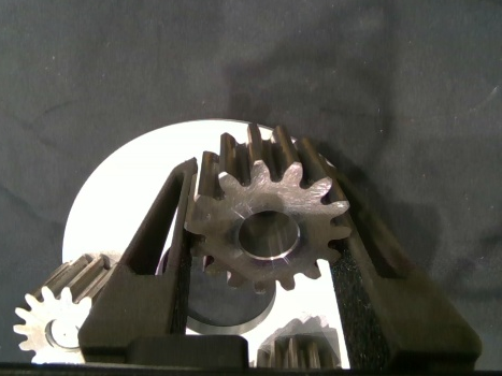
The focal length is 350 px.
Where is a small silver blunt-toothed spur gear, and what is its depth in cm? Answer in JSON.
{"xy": [268, 204], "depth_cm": 8.9}
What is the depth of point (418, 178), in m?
0.130
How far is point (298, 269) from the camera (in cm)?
9.6
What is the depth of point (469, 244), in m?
0.134
